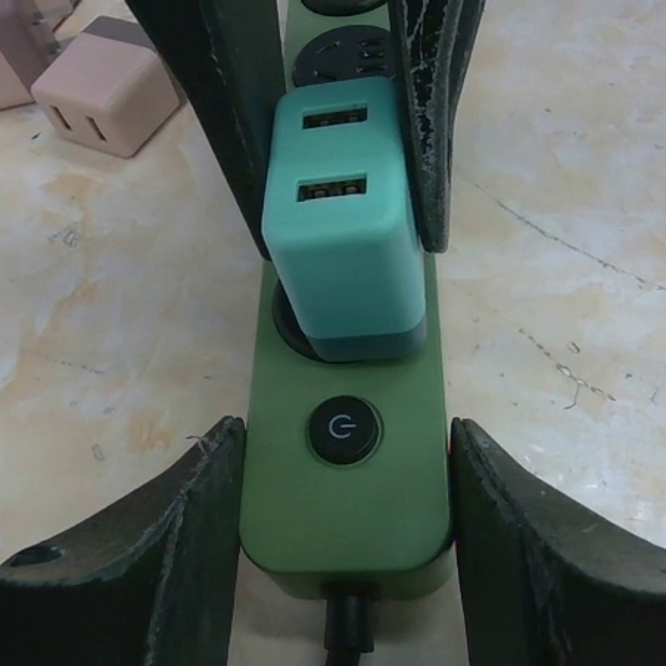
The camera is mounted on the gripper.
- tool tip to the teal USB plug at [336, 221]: 59 mm
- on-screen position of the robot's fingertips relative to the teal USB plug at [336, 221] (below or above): below
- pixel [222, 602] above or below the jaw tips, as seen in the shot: below
